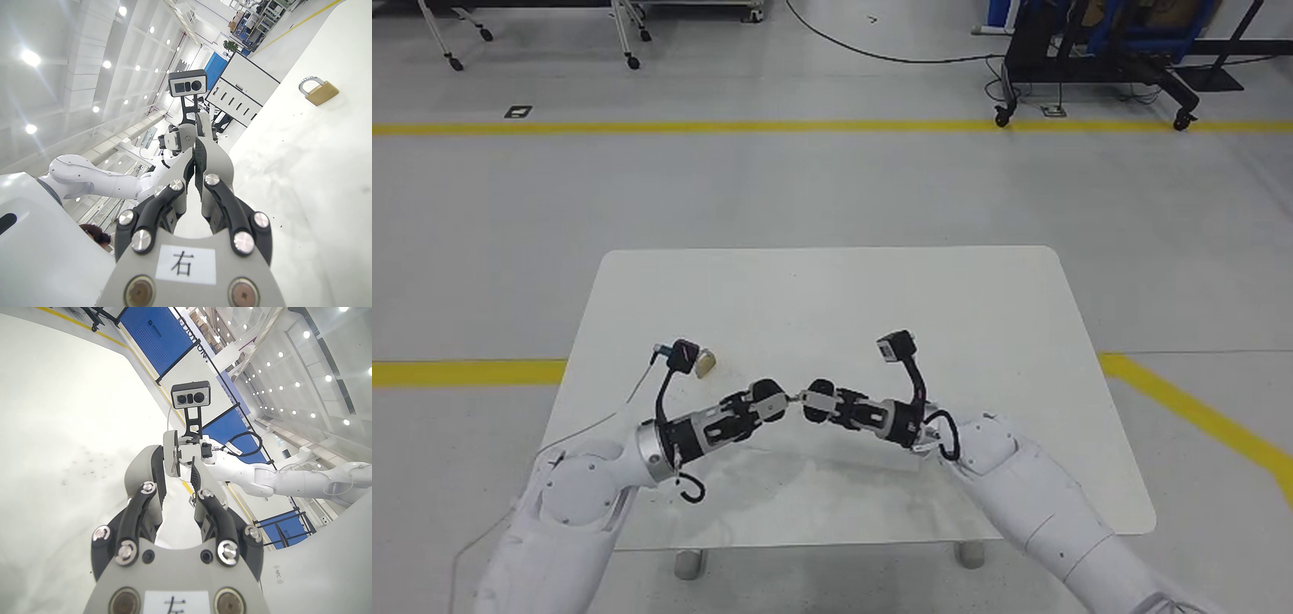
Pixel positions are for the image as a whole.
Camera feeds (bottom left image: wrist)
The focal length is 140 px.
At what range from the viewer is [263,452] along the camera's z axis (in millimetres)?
3293

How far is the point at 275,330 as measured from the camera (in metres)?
4.423

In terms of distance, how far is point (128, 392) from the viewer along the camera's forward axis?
0.509 m

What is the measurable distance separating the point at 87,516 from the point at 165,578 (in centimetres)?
22.7

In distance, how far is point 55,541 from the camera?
17.4cm

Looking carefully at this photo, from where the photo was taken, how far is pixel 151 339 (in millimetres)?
2637

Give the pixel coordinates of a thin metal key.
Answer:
[174, 462]

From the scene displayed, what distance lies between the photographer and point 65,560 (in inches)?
6.84

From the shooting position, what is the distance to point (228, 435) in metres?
3.163

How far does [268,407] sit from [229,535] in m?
8.486

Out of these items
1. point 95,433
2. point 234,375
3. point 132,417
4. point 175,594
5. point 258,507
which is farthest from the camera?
point 234,375

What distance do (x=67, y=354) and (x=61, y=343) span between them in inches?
1.46

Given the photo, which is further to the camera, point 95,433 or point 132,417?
point 132,417

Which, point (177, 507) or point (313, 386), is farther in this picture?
point (313, 386)

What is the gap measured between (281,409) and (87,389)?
818.4 cm

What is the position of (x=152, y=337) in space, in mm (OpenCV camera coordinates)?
(-564, -2428, 2616)

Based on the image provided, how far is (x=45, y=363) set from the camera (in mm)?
270

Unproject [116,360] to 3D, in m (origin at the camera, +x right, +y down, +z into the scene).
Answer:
(-0.259, -0.409, 0.544)
